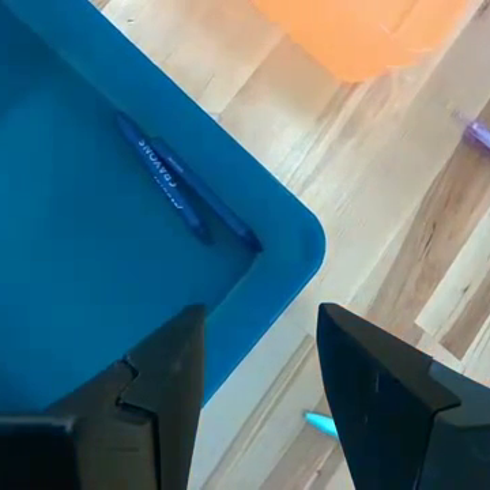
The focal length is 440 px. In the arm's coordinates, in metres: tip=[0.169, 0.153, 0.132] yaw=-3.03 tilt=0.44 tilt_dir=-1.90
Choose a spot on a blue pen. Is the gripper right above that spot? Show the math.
Blue pen: pixel (134, 135)
Spot straight below the gripper: (197, 294)
Offset right in the image ≈ -0.036 m
Offset up in the image ≈ 0.090 m
Image right, in the arm's axes = (cos(yaw), sin(yaw)) = (cos(-3.03), sin(-3.03)) = (-0.994, -0.111)
Image up, in the arm's axes = (-sin(yaw), cos(yaw)) = (0.111, -0.994)
Move = offset right · image right + offset up · image up = -0.036 · (-0.994, -0.111) + 0.090 · (0.111, -0.994) = (0.046, -0.085) m
Goal = tip + move = (0.169, 0.153) + (0.046, -0.085) = (0.215, 0.068) m
Length of the move = √(0.046² + (-0.085)²) = 0.097 m
Lined up (within 0.02 m)? 0.097 ≥ 0.02, so no
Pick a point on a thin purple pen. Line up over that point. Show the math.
Thin purple pen: pixel (478, 134)
Spot straight below the gripper: (197, 294)
Offset right in the image ≈ 0.191 m
Offset up in the image ≈ 0.105 m
Image right, in the arm's axes = (cos(yaw), sin(yaw)) = (cos(-3.03), sin(-3.03)) = (-0.994, -0.111)
Image up, in the arm's axes = (-sin(yaw), cos(yaw)) = (0.111, -0.994)
Move = offset right · image right + offset up · image up = 0.191 · (-0.994, -0.111) + 0.105 · (0.111, -0.994) = (-0.178, -0.126) m
Goal = tip + move = (0.169, 0.153) + (-0.178, -0.126) = (-0.009, 0.027) m
Length of the move = √((-0.178)² + (-0.126)²) = 0.218 m
Lined up before moving (within 0.02 m)? 0.218 ≥ 0.02, so no
